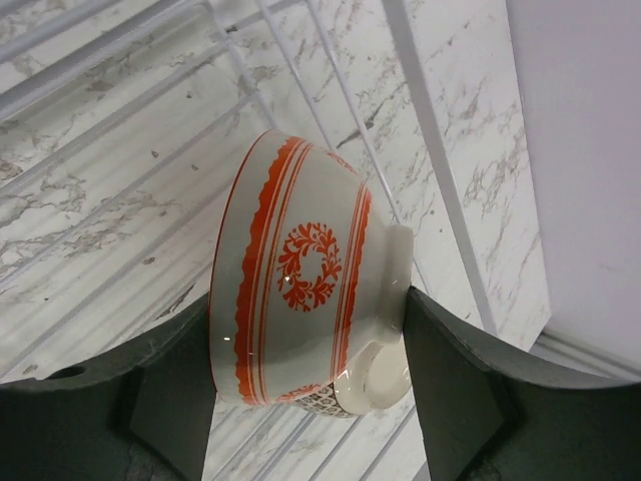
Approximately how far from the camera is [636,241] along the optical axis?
1.476ft

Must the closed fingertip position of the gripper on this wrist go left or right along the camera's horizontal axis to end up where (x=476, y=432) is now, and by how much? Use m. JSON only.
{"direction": "right", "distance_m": 0.034}

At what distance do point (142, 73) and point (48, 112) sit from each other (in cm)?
4.7

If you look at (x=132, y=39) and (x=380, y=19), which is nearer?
(x=132, y=39)

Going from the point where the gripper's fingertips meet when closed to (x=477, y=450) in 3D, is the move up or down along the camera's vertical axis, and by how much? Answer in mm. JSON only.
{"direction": "down", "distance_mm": 21}

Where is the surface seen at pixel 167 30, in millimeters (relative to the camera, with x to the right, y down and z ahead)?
(-77, -108, 198)

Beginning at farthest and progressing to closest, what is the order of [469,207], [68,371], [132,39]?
[469,207] → [132,39] → [68,371]

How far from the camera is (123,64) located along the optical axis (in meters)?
0.190

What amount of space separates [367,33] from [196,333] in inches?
9.82

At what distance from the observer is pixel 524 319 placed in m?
0.586

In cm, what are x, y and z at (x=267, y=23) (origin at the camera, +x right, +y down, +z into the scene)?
(-3.0, -12.8, 22.9)

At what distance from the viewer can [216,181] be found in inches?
9.24

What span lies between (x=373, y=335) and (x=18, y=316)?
0.572 ft

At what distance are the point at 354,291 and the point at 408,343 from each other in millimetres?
29

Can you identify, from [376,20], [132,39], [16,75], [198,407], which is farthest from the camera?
[376,20]

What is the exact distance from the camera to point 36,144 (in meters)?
0.177

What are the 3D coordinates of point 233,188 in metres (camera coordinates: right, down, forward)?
(-0.026, -0.016, 0.119)

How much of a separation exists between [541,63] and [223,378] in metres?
0.423

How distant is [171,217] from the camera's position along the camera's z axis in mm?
224

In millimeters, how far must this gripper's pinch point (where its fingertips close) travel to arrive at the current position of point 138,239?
120

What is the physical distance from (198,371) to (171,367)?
0.070ft

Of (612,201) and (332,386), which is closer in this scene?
(332,386)

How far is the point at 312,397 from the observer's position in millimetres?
241

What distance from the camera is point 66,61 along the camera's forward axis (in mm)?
176

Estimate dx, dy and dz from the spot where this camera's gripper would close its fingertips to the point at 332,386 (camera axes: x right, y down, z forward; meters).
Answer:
(0.010, 0.066, 0.084)

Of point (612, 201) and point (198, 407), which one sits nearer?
point (198, 407)

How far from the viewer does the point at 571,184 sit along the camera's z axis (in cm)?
45.6
